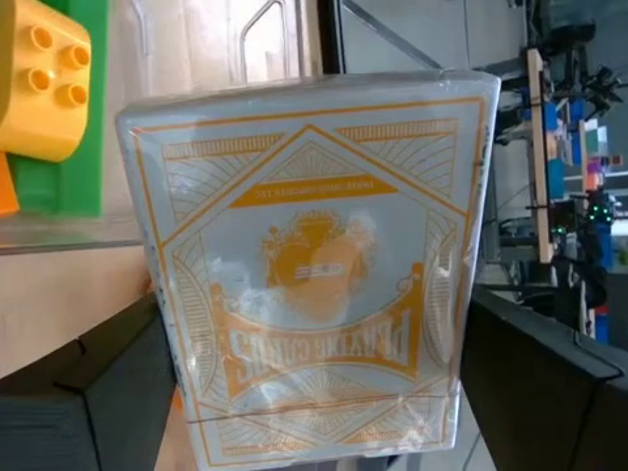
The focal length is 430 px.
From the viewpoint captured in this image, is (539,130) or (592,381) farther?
(539,130)

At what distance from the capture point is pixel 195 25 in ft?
0.974

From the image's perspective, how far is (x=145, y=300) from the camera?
0.297 ft

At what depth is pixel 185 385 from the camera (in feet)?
0.311

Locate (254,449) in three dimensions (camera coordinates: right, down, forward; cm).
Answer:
(-1.5, 5.3, 10.5)

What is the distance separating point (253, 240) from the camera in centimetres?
8.5

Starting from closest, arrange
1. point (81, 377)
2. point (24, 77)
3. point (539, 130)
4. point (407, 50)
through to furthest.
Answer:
point (81, 377) < point (24, 77) < point (539, 130) < point (407, 50)

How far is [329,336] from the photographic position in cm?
9.7

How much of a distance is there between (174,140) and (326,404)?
70 mm

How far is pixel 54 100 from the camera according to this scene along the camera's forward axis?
162mm

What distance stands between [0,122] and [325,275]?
5.60 inches

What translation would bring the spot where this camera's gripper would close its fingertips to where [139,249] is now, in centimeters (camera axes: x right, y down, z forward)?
(-11.1, -0.9, 15.0)

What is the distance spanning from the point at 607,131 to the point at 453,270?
15.254 ft

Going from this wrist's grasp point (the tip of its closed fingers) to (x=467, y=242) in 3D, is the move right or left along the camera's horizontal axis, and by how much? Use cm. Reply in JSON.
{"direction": "right", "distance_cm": 3.0}

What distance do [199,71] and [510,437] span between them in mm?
293

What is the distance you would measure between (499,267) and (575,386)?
3276mm

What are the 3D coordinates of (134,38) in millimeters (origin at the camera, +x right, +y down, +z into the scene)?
(-111, -122, 253)

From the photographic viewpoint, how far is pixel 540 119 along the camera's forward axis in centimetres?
255.7

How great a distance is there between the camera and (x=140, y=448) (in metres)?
0.076

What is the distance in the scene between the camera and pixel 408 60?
308.0cm

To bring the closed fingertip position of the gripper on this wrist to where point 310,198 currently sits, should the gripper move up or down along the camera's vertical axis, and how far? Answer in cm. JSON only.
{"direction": "up", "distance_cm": 2.5}

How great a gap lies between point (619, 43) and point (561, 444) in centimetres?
477.0

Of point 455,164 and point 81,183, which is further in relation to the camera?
point 81,183

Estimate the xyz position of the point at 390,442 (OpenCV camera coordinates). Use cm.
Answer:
(1.9, 5.3, 11.0)

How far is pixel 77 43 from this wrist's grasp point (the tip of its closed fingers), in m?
0.155

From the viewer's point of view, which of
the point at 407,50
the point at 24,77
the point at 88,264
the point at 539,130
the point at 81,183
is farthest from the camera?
the point at 407,50

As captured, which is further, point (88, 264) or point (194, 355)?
point (88, 264)
